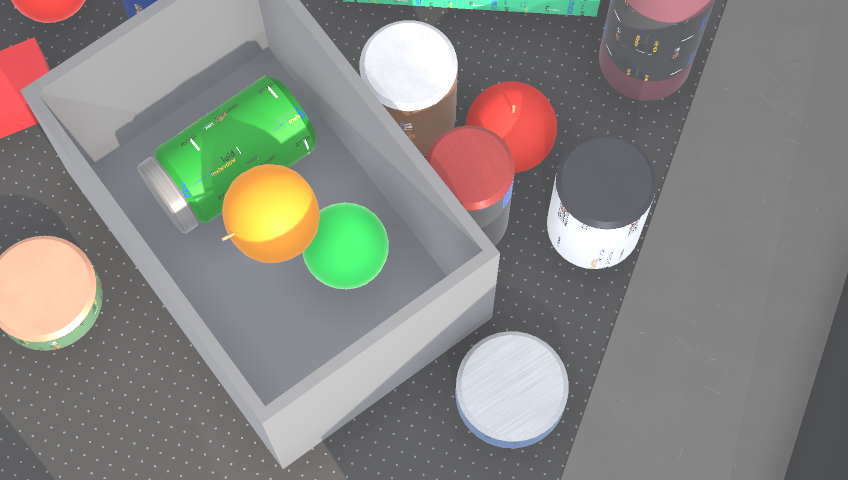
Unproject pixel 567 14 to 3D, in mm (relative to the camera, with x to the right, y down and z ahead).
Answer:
(119, -187, 1433)

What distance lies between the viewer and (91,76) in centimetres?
126.4

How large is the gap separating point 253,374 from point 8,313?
0.19m

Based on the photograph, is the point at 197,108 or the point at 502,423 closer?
the point at 502,423

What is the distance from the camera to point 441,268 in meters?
1.36

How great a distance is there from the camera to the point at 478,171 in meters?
1.26

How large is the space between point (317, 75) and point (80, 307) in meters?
0.25

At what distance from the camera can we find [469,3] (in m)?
1.43

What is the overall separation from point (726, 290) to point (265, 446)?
0.89 metres

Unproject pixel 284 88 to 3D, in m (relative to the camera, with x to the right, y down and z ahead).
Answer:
(-0.108, -0.117, 1.340)

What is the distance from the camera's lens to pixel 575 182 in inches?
50.07

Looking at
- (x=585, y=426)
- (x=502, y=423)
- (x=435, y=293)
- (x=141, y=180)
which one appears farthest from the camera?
(x=585, y=426)

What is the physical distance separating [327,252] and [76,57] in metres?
0.23

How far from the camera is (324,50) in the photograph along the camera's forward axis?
1240 mm

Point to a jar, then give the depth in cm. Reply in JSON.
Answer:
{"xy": [226, 151], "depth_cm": 132.1}

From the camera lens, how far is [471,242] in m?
1.21

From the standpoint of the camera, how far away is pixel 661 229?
208.8 cm

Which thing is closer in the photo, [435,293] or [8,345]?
[435,293]
